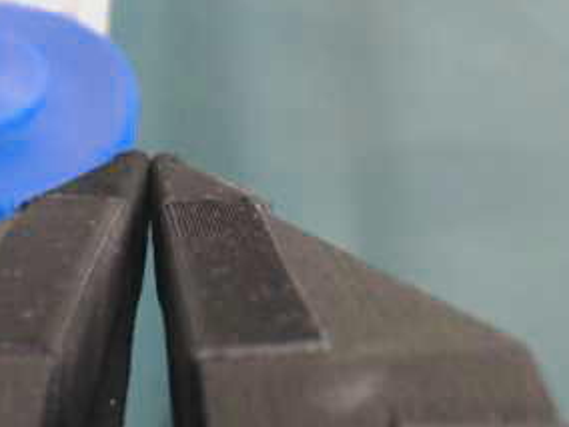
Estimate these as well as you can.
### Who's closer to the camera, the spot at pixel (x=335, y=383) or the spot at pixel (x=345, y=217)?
The spot at pixel (x=335, y=383) is closer.

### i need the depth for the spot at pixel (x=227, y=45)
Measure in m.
About 0.59m.

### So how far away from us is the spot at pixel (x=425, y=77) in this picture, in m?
It's 0.58m away.

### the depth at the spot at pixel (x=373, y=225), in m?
Depth: 0.51m.

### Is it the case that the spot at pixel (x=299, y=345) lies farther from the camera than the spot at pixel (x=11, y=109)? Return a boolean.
false

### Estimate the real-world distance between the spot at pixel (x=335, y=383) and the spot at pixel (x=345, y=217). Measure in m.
The distance is about 0.42m.

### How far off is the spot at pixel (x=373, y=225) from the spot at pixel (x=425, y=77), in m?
I'd say 0.10m.

